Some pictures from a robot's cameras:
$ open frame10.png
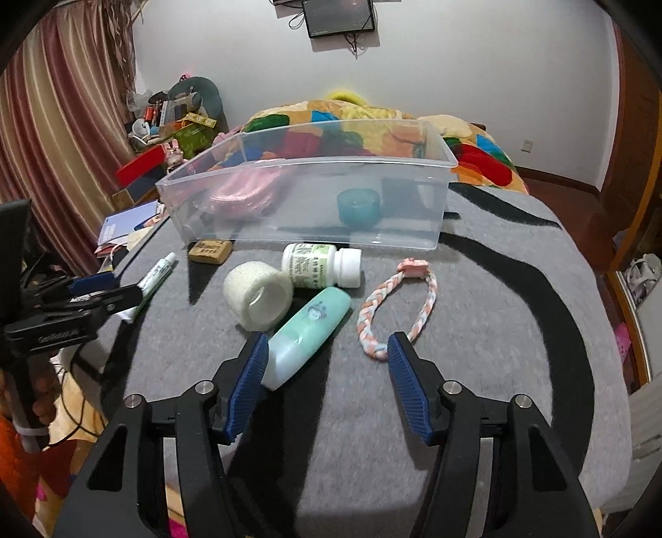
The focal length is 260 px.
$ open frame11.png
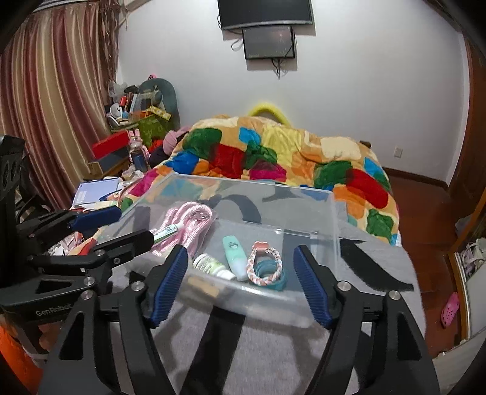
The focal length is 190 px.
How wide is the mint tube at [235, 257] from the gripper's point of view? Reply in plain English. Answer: The mint tube at [235, 257] is roughly 1.0 in across.
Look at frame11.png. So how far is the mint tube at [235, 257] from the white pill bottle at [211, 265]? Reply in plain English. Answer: Measured in 3D, the distance from the mint tube at [235, 257] to the white pill bottle at [211, 265] is 1.5 in.
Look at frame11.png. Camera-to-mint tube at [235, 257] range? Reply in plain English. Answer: The z-distance from the camera to the mint tube at [235, 257] is 8.9 in.
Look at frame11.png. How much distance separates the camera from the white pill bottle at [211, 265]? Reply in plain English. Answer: Looking through the camera, the white pill bottle at [211, 265] is about 7.8 in away.
